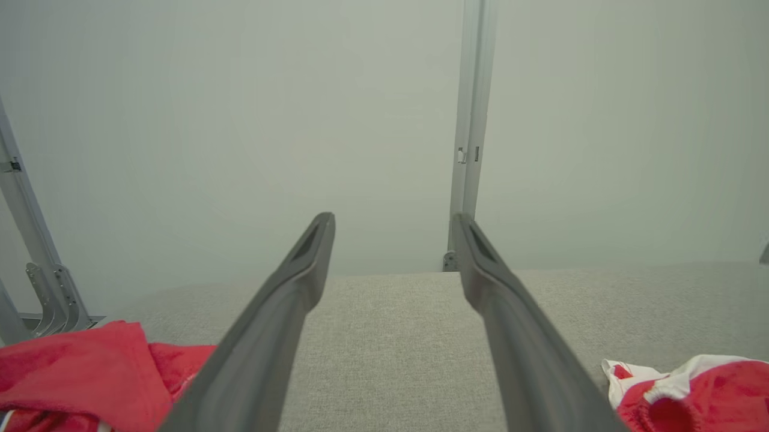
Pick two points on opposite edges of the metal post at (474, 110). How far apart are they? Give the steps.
Physical size ≈ 6.7 cm
Edge pixels: (457, 109), (486, 112)
Size in the image = √((486 - 457)² + (112 - 109)²) = 29 px
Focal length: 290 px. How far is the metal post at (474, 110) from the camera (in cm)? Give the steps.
Distance = focal length × physical size / size in the image = 290 × 6.7 / 29 = 67.0 cm
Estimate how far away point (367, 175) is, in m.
0.667
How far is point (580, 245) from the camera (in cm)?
77.1
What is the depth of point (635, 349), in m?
0.281
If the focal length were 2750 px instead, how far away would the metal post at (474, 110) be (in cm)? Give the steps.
Distance = focal length × physical size / size in the image = 2750 × 6.7 / 29 = 635.3 cm
